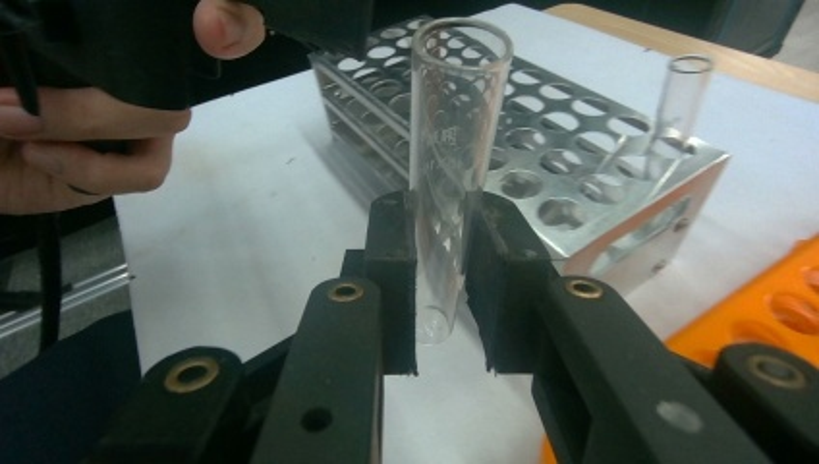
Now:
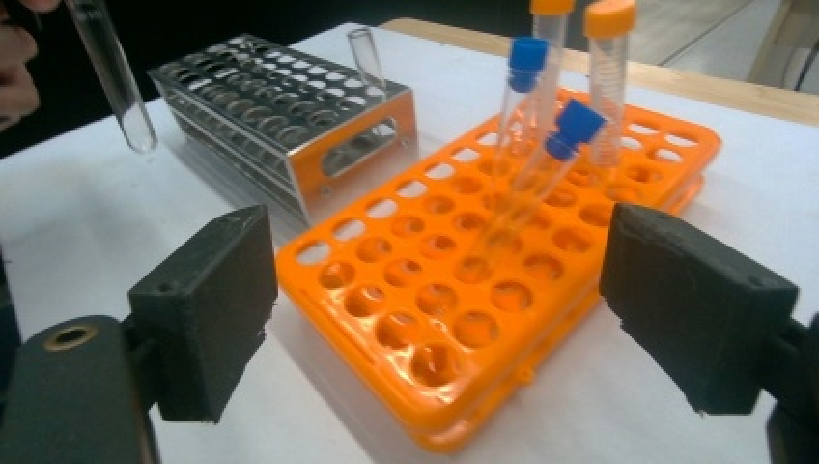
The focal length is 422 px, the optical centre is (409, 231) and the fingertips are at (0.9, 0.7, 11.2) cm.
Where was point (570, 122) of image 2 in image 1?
out of view
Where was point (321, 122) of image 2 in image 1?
[597, 196]
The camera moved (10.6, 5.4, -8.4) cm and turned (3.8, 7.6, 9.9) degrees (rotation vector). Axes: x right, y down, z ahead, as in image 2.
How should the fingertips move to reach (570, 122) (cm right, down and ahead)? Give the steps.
In image 1: out of view, so can't triangulate
Estimated depth ≈ 15.4 cm
Right of the camera = (x - centre x) × depth / focal length = (570 - 409) × 15.4 / 422 = 5.9 cm
Down from the camera = (y - centre y) × depth / focal length = (122 - 231) × 15.4 / 422 = -4.0 cm
From the fingertips = (right, down, depth) - fingertips = (5.9, -4.0, 15.4) - (0.9, 0.7, 11.2) = (5.0, -4.7, 4.2) cm
Is that point where the fingertips would close? no
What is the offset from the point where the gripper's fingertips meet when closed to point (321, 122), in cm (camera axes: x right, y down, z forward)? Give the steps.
In image 1: (597, 196)
Lens distortion: small
Corrected for the turn = (597, 196) rotated by (-3.8, -7.6, -9.9) degrees = (527, 200)
Disparity in x = 527 - 321 = 206 px
Pixels from centre = 527 - 409 = 118 px
Depth = (focal length × move right - pixels from centre × move ahead) / disparity = (422 × 10.6 - 118 × (-8.4)) / 206 = (4473.2 - (-991.2)) / 206 = 5464.4 / 206 = 26.5 cm
Right of the camera = (x - centre x) × depth / focal length = (321 - 409) × 26.5 / 422 = -5.5 cm
Down from the camera = (y - centre y) × depth / focal length = (122 - 231) × 26.5 / 422 = -6.8 cm
From the fingertips = (right, down, depth) - fingertips = (-5.5, -6.8, 26.5) - (0.9, 0.7, 11.2) = (-6.4, -7.5, 15.3) cm
Is that point where the fingertips would close? no
